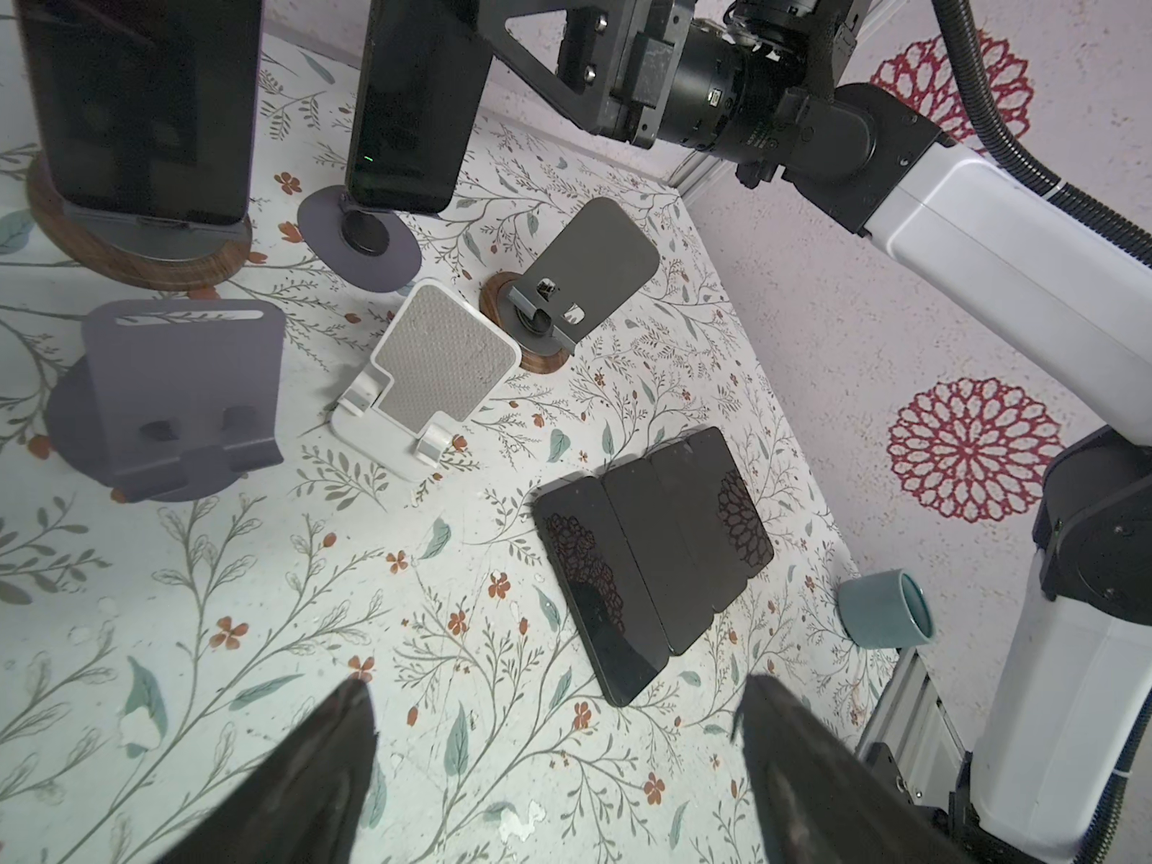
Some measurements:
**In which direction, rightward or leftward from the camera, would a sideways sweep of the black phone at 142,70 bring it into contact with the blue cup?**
rightward

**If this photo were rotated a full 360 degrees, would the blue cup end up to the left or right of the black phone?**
right

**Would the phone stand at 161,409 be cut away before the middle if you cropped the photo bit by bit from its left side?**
yes

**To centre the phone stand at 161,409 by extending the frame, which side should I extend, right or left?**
left

